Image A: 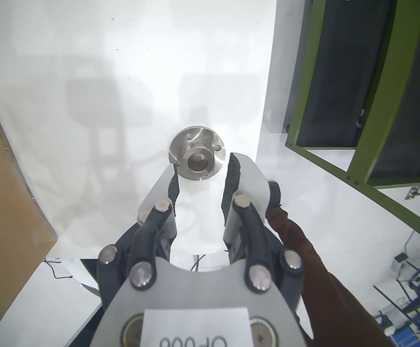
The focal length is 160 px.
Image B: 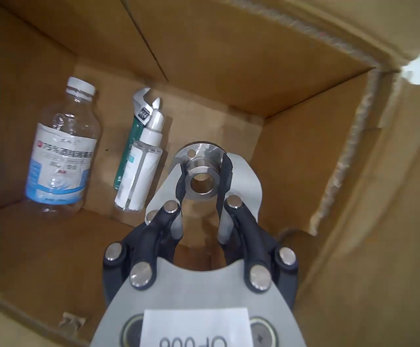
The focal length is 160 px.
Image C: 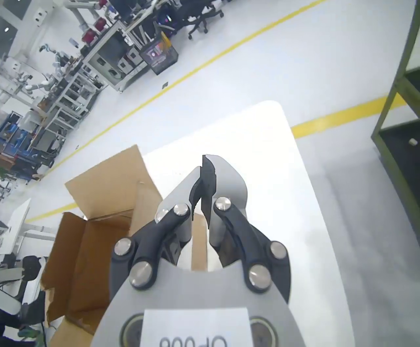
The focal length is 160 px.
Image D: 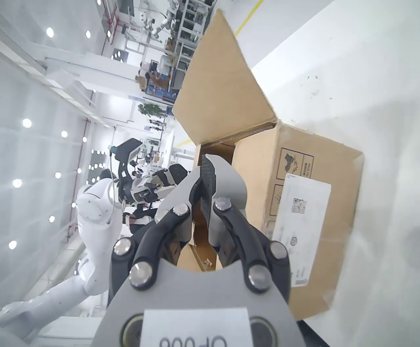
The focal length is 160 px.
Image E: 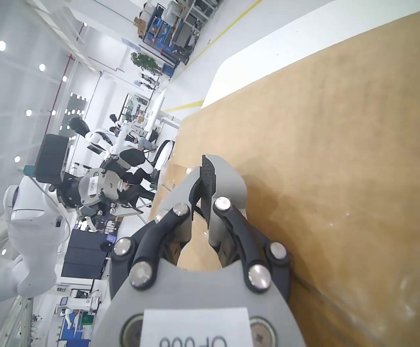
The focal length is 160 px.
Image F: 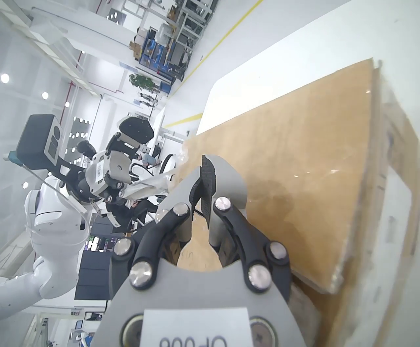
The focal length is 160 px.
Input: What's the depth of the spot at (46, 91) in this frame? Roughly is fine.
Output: 510 centimetres
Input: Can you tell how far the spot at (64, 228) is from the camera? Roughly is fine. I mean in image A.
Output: 20 centimetres
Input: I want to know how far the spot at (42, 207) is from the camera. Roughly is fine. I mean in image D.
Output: 506 centimetres
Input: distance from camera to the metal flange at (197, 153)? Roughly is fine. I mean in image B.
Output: 14 centimetres
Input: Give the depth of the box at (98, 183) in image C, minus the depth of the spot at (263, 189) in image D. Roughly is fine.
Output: 22 centimetres
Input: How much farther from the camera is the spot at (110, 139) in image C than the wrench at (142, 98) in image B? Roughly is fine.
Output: 243 centimetres
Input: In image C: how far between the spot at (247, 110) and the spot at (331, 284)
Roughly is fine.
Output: 46 centimetres
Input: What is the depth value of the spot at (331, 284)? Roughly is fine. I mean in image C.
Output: 24 centimetres
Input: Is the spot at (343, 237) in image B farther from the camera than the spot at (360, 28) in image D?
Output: No
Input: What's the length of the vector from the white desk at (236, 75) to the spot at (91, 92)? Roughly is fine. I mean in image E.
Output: 790 centimetres
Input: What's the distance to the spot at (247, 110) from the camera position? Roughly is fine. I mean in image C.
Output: 49 centimetres
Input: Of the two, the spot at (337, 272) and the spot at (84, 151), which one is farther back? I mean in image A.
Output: The spot at (337, 272)
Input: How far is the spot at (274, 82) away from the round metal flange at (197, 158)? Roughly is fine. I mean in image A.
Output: 75 centimetres
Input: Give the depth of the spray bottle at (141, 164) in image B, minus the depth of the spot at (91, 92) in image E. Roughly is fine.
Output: -603 centimetres
